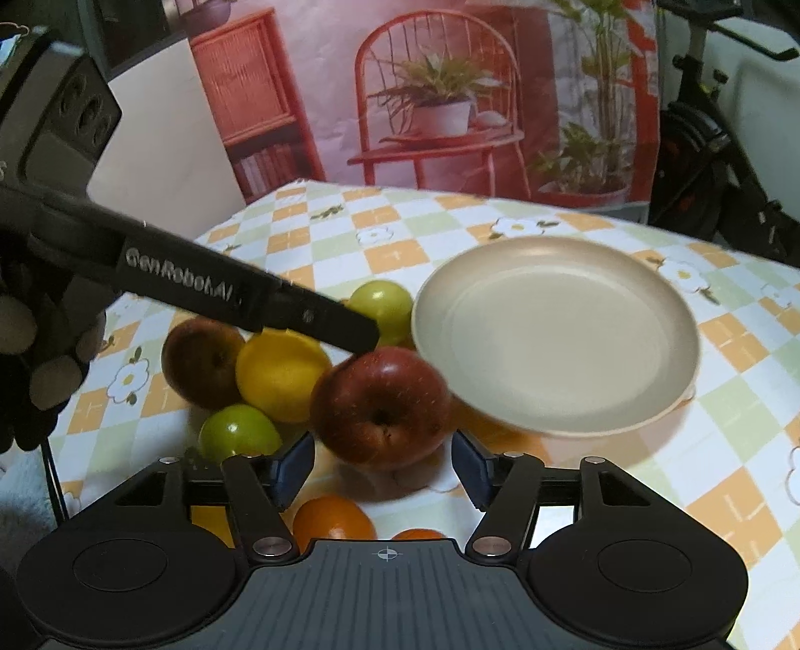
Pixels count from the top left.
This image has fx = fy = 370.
1. Ranked by vertical place in the image, with rank 1 nearest the top edge, which of the small orange at (331, 515) or the apple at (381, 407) has the higher-numbered rank?
the small orange
2. Which of the yellow fruit at (279, 366) or the small orange at (331, 515) has the larger y coordinate if y increases downward in the image?
the small orange
